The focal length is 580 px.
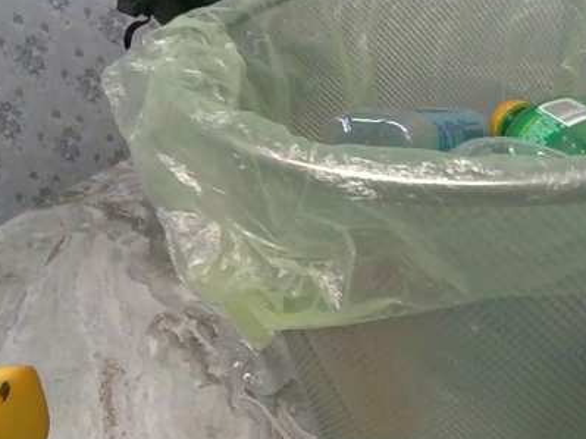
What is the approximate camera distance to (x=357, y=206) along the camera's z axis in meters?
0.16

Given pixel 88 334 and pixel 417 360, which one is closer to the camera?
pixel 417 360

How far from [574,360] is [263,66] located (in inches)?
8.10

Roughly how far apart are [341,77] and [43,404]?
295mm

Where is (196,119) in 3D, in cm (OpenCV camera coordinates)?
(-3.1, -3.3, 18.6)

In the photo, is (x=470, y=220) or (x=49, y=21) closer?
(x=470, y=220)

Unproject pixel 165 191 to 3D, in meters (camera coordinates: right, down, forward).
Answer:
(-0.049, -0.011, 0.222)

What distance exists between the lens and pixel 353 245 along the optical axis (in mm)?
171

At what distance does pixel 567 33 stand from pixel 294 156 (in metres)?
0.25

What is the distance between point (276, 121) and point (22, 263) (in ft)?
1.42

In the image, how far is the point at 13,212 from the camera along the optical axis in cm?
77.7

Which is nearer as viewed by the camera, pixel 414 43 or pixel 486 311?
pixel 486 311

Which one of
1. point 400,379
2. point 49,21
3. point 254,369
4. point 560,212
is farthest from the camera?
point 49,21

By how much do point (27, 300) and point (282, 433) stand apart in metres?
0.31

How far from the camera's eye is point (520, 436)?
0.23 meters

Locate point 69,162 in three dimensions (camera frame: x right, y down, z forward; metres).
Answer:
(-0.308, -0.080, 0.804)

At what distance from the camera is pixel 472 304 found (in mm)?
179

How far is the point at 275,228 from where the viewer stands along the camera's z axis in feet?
0.61

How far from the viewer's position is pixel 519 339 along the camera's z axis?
0.618 ft

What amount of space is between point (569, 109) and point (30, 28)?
66.1 cm

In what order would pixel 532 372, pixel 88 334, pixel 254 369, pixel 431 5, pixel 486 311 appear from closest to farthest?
pixel 486 311 → pixel 532 372 → pixel 431 5 → pixel 254 369 → pixel 88 334

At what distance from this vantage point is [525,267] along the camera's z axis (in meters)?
0.16

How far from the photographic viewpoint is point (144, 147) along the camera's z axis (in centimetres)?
22.7
